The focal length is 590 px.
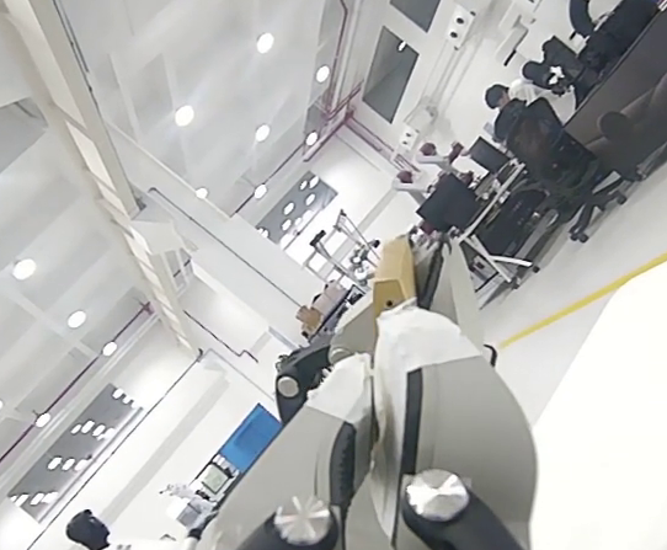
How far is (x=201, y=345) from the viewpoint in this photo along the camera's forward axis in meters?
7.094

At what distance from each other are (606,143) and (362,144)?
4011 mm

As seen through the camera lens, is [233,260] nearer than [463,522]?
No

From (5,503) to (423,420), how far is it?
7.806 m

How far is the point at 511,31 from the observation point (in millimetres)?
6161

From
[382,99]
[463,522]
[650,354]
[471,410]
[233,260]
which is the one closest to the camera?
[463,522]

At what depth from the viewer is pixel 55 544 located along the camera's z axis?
623.4cm

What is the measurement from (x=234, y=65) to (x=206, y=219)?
5.600 feet

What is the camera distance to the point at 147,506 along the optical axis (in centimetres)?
634.1

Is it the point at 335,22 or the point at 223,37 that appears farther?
the point at 335,22

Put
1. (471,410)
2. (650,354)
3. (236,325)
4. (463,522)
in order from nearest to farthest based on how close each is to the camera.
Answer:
(463,522), (471,410), (650,354), (236,325)

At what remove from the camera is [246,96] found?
6.531 metres

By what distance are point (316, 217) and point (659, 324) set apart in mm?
6617

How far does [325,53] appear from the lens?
7.042m

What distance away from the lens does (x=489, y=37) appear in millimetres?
6203

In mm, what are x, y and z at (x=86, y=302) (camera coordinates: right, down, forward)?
(-2739, 259, 6530)

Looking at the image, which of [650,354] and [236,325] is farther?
[236,325]

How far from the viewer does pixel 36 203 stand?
5.372 m

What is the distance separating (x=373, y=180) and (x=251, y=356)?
2636 mm

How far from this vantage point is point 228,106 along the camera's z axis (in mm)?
6447

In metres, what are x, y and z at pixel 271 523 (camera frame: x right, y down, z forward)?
(-0.010, 0.038, 0.088)

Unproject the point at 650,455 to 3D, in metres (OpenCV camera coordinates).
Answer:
(0.221, 0.123, 0.396)
